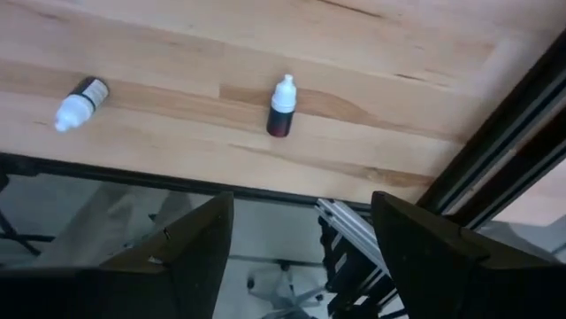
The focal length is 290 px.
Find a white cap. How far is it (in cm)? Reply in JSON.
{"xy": [284, 100], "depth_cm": 20.6}
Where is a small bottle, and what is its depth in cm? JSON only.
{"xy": [87, 96], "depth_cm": 19.3}
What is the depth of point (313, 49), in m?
0.20
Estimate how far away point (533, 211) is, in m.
0.32
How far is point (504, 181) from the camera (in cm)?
27.0
